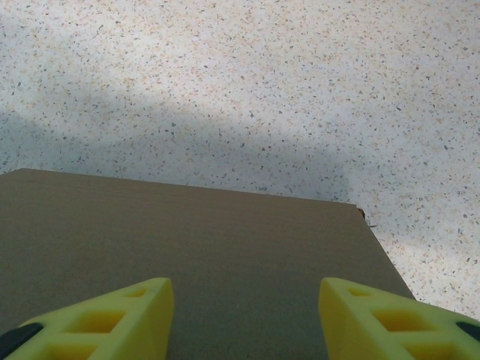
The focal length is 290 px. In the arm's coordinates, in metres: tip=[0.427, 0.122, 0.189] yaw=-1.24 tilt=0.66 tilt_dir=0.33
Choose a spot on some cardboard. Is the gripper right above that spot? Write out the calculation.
Cardboard: pixel (245, 258)
Going straight down, the gripper lands at: (245, 283)
Offset right in the image ≈ 0.001 m
Offset up in the image ≈ 0.008 m
Image right, in the arm's axes = (cos(yaw), sin(yaw)) = (cos(-1.24), sin(-1.24)) = (0.325, -0.946)
Image up, in the arm's axes = (-sin(yaw), cos(yaw)) = (0.946, 0.325)
Move = offset right × image right + offset up × image up = 0.001 × (0.325, -0.946) + 0.008 × (0.946, 0.325) = (0.008, 0.002) m
New position = tip + move = (0.427, 0.122) + (0.008, 0.002) = (0.435, 0.124) m
Distance to move = √(0.008² + 0.002²) = 0.008 m
Lined up (within 0.02 m)? 0.008 < 0.02, so yes
